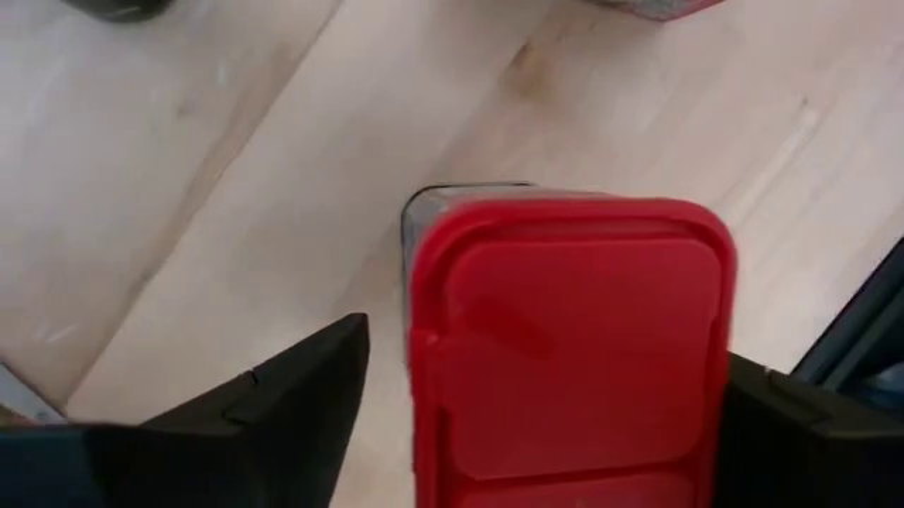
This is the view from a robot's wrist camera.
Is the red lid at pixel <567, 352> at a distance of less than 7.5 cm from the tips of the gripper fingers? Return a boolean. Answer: True
